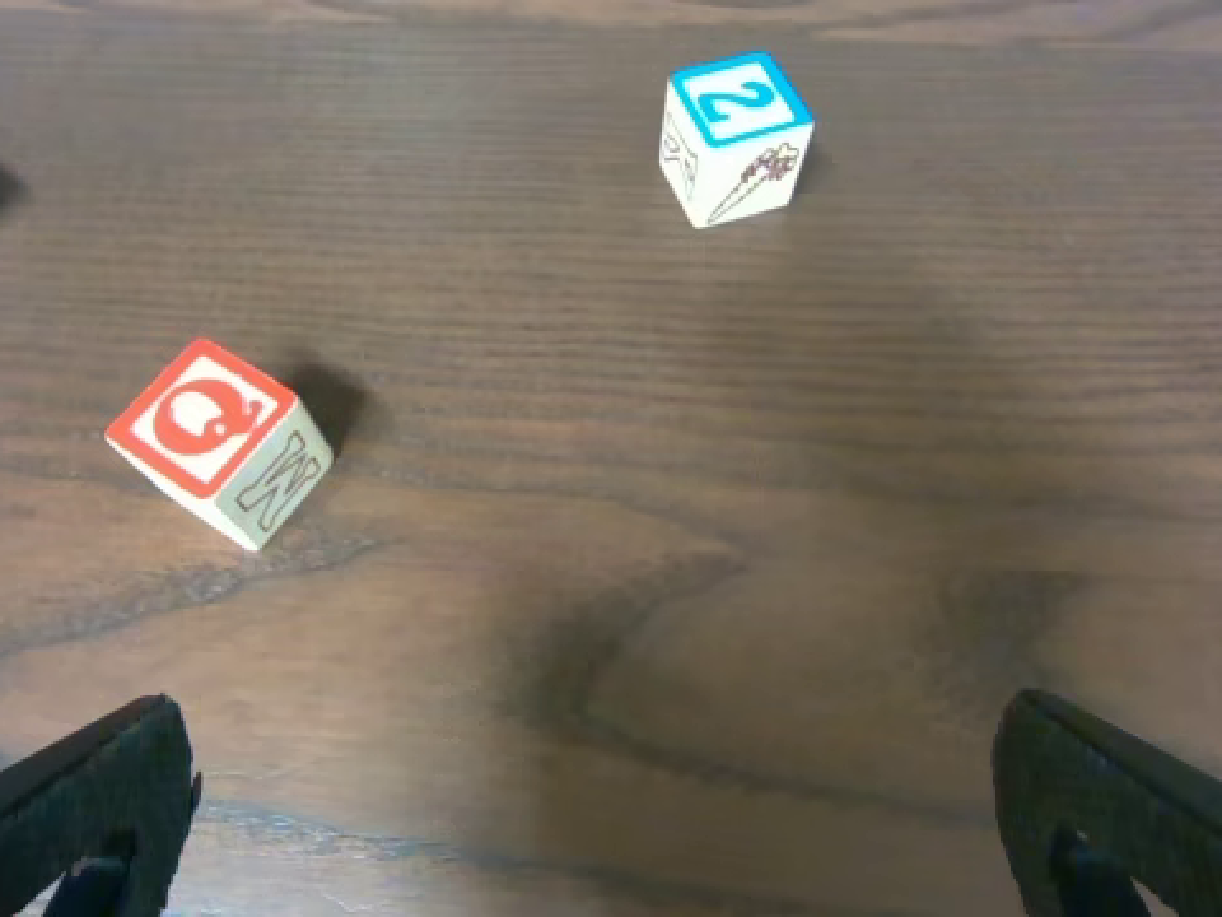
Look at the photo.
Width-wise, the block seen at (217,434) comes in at 4 centimetres.
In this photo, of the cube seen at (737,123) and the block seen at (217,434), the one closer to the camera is the block.
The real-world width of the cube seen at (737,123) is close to 4 centimetres.
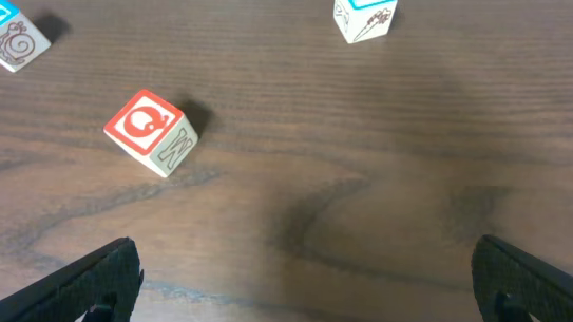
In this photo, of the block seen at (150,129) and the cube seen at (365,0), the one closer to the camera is the block.
